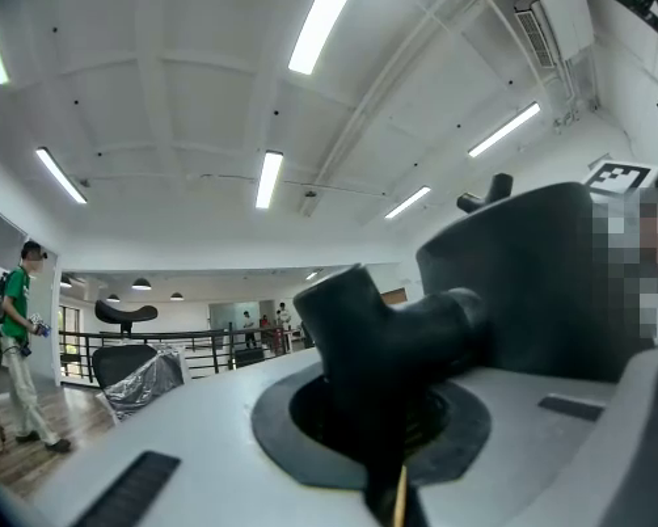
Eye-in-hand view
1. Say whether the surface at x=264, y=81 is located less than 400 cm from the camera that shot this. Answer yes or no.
Yes.
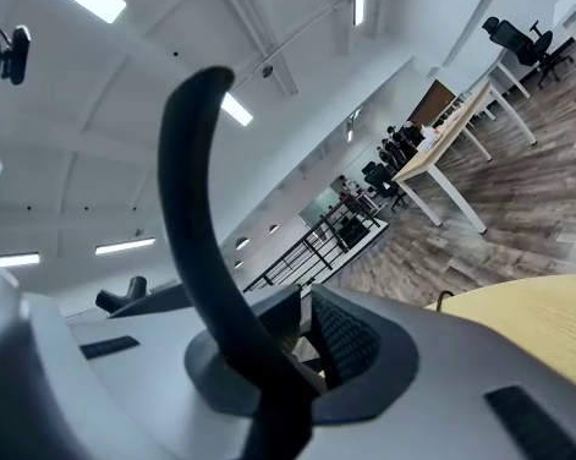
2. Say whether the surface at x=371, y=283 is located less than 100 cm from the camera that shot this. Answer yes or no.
No.
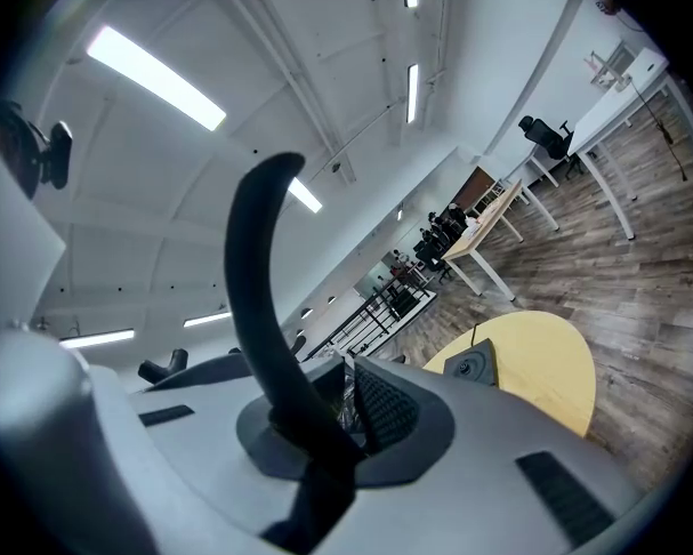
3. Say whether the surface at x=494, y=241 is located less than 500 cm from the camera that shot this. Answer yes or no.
Yes.
